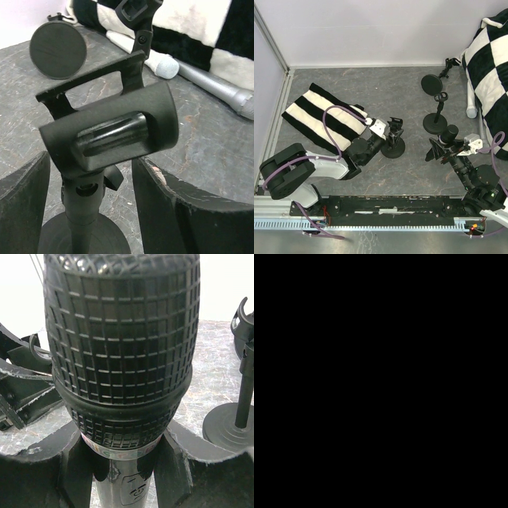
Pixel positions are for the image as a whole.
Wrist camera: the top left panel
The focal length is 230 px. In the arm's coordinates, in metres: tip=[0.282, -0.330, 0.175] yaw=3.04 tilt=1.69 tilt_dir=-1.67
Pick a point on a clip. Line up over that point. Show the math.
Clip: at (109, 131)
Where the gripper would land: (84, 246)
Offset right in the picture ≈ 0.005 m
Offset up in the picture ≈ -0.036 m (measured in the arm's xy plane; from this camera angle, the point appears above the landing spot)
Picture right, in the arm's axes = (cos(yaw), sin(yaw)) = (cos(3.04), sin(3.04)) = (-0.995, 0.101)
Picture up, in the arm's axes = (-sin(yaw), cos(yaw)) = (-0.101, -0.995)
Move = offset right × picture right + offset up × picture up = 0.005 × (-0.995, 0.101) + (-0.036) × (-0.101, -0.995) = (-0.001, 0.036) m
Goal = tip + move = (0.282, -0.330) + (-0.001, 0.036) = (0.281, -0.294) m
Distance to move = √((-0.001)² + 0.036²) = 0.036 m
Lined up already (within 0.02 m)? 0.036 ≥ 0.02, so no
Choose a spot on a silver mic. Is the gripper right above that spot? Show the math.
Silver mic: at (225, 90)
Where the gripper would land: (84, 246)
Offset right in the picture ≈ 0.267 m
Offset up in the picture ≈ 0.270 m
Picture right, in the arm's axes = (cos(yaw), sin(yaw)) = (cos(3.04), sin(3.04)) = (-0.995, 0.101)
Picture up, in the arm's axes = (-sin(yaw), cos(yaw)) = (-0.101, -0.995)
Move = offset right × picture right + offset up × picture up = 0.267 × (-0.995, 0.101) + 0.270 × (-0.101, -0.995) = (-0.293, -0.242) m
Goal = tip + move = (0.282, -0.330) + (-0.293, -0.242) = (-0.011, -0.572) m
Distance to move = √((-0.293)² + (-0.242)²) = 0.380 m
Lined up (within 0.02 m)? 0.380 ≥ 0.02, so no
